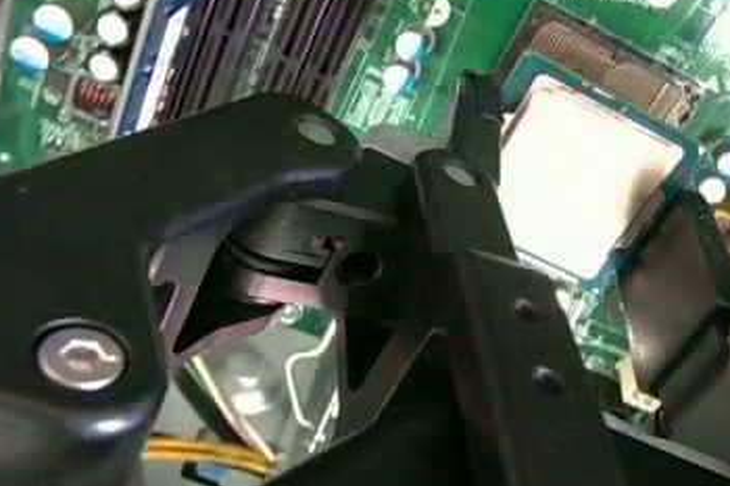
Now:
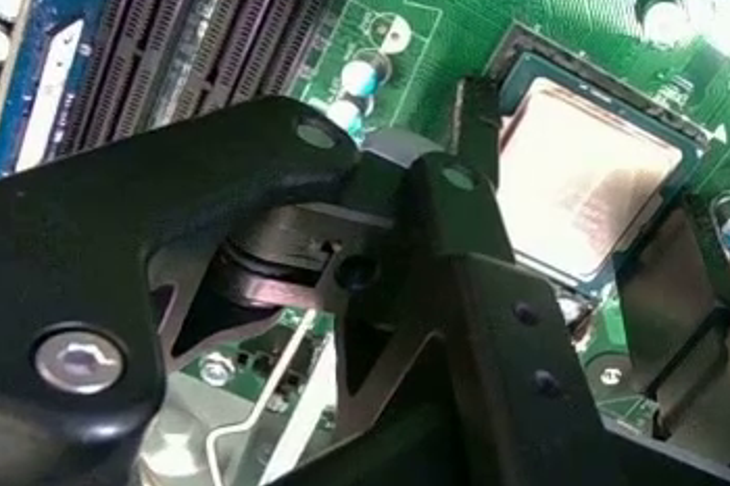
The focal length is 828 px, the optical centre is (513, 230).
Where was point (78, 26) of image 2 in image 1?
[184, 10]
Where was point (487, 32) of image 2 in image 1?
[514, 5]
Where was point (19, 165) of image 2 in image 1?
[134, 130]
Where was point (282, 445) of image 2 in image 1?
hidden
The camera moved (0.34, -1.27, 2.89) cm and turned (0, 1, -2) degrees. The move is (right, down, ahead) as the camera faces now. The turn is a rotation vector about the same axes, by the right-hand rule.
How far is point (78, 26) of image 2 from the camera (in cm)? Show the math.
Same point in image 1: (184, 10)
Lens distortion: small
With the camera's turn undone = (184, 10) rotated by (0, -1, 2) degrees = (175, -3)
Shift in x = 175 - 78 = 97 px
Pixels from centre = 175 - 513 = -338 px
Depth = (focal length * move right - pixels from centre * move ahead) / shift = (828 * 0.34 - (-338) * 2.89) / 97 = (281.52 - (-976.82)) / 97 = 1258.34 / 97 = 13.0 cm
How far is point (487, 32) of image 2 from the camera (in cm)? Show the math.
Same point in image 1: (514, 5)
Lens distortion: small
With the camera's turn undone = (514, 5) rotated by (0, -1, 2) degrees = (507, 5)
Shift in y = 5 - 32 = -27 px
Pixels from centre = 5 - 230 = -225 px
Depth = (focal length * move down - pixels from centre * move ahead) / shift = (828 * (-1.27) - (-225) * 2.89) / (-27) = (-1051.56 - (-650.25)) / (-27) = -401.31 / (-27) = 14.9 cm
